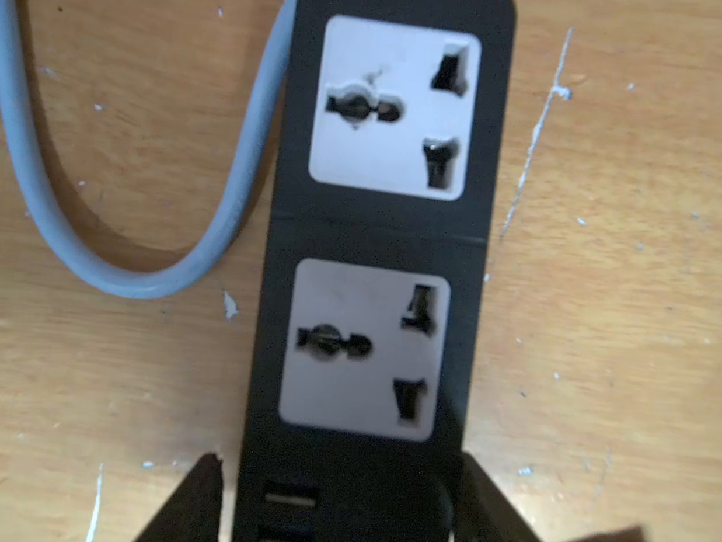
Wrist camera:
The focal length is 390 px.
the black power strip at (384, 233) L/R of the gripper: right
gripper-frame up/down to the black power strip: up: 2.1 inches
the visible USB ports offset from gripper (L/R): left: 0.3 inches
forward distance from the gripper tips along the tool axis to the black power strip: 0.4 inches
